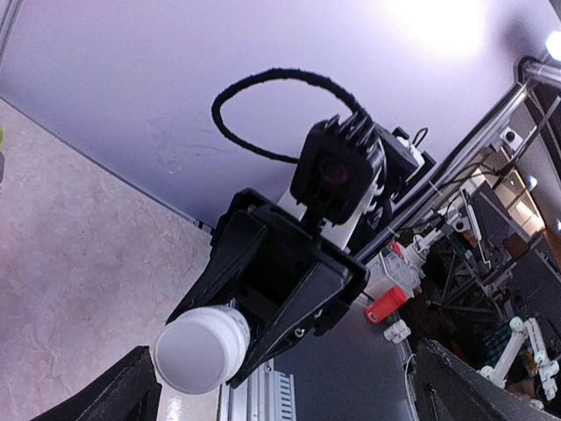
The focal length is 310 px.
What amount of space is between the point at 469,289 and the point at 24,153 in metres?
4.042

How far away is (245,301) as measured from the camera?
0.658 feet

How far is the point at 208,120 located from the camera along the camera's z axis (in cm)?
58.0

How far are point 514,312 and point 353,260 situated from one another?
11.083 feet

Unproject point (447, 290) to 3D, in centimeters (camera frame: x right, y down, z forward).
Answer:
(207.2, 99.5, 341.1)

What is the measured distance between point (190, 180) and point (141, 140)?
5.38 inches

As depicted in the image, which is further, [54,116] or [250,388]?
[54,116]

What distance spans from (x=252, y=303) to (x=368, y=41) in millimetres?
521

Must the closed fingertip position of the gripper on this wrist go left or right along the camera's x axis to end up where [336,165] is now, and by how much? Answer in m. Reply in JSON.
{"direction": "right", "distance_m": 0.023}

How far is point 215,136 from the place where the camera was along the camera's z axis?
598 mm

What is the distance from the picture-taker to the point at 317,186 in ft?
0.488

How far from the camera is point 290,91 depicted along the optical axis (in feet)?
1.829

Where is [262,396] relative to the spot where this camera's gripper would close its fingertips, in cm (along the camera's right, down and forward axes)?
(-2.9, 22.3, 30.6)

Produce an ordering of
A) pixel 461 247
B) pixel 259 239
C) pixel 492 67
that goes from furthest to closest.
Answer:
pixel 461 247, pixel 492 67, pixel 259 239

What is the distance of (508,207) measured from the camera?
3.589m

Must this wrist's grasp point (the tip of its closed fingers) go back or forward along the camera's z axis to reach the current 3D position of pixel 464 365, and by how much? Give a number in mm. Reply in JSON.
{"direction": "back", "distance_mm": 23}

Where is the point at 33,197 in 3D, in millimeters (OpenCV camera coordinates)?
(-382, -20, 371)

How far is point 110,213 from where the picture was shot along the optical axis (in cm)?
46.9

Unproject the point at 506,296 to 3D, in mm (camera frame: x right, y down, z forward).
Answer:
(2353, 899, 2570)

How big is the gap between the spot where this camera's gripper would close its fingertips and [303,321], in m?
0.055

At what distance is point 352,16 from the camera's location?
1.578 feet

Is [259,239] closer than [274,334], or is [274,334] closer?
[274,334]

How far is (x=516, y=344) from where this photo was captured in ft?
2.267

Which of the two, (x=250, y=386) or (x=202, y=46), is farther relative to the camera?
(x=202, y=46)

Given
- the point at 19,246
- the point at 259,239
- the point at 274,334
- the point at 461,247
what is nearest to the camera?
the point at 274,334

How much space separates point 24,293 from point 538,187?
5.158 metres

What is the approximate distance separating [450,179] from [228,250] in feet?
2.113
